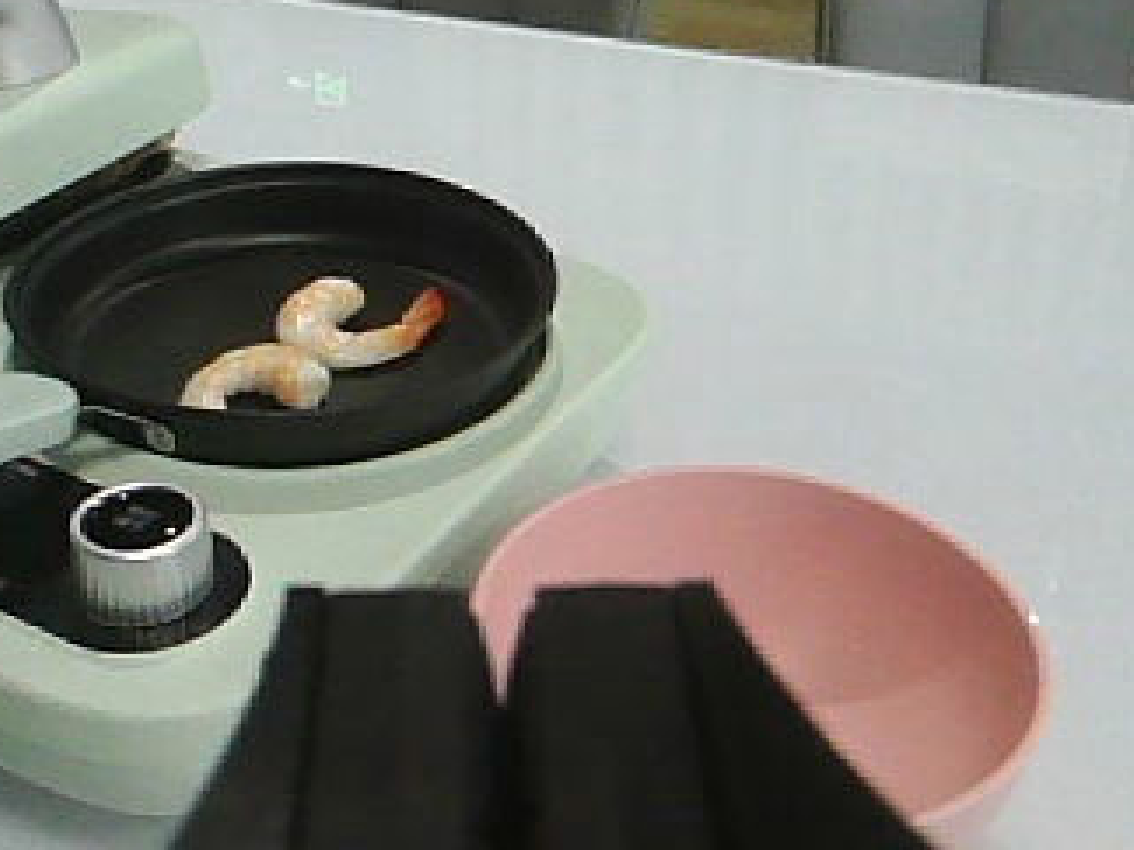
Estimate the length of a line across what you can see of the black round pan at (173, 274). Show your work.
Real span ≈ 15.6 cm
Opposite edges: (8, 314), (551, 314)
Span in the image = 551 − 8 = 543 px
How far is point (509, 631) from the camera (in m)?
0.405
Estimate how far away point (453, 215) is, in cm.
56.4
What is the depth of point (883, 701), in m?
0.420
